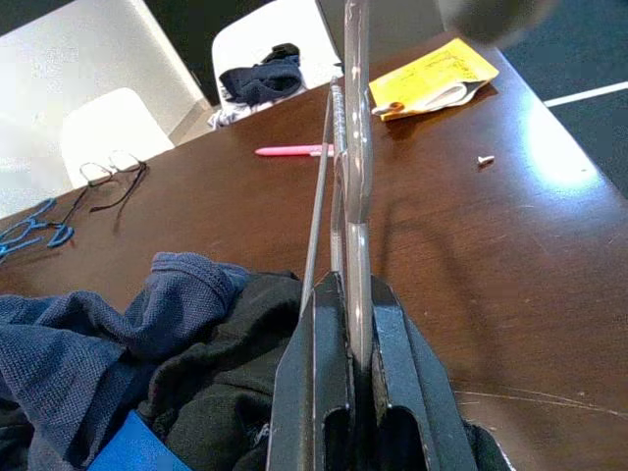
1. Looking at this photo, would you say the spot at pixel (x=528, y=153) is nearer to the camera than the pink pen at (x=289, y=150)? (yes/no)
yes
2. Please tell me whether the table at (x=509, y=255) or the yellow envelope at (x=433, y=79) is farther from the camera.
yellow envelope
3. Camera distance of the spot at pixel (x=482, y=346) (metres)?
0.218
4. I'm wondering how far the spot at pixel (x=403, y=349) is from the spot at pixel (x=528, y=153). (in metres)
0.299
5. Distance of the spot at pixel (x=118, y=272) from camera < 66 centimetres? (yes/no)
yes
